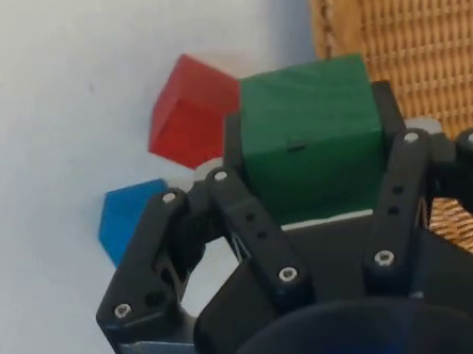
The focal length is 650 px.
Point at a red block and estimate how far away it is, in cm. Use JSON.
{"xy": [200, 94], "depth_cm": 40.0}
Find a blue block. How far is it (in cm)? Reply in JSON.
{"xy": [126, 203], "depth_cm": 48.7}
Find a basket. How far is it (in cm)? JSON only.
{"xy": [456, 23], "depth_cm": 39.7}
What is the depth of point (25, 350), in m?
0.644
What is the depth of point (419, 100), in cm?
43.3
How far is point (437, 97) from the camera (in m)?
0.432
